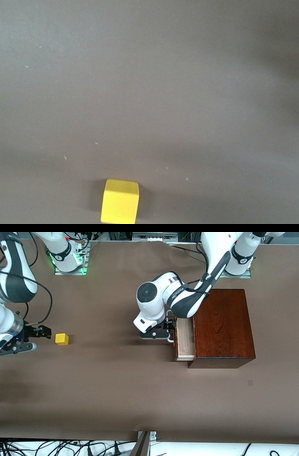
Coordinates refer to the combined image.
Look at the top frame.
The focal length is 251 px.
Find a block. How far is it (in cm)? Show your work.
Position in the image: (120, 202)
Edge pixels: (102, 200), (138, 205)
Size in pixels = sqrt((138 - 102)^2 + (205 - 200)^2) = 36 px
Physical size ≈ 5.1 cm
Distance = focal length * physical size / size in pixels = 251 * 5.1 / 36 = 35.6 cm
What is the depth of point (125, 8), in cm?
34.2
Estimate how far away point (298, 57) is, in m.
0.354
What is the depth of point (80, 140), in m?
0.384
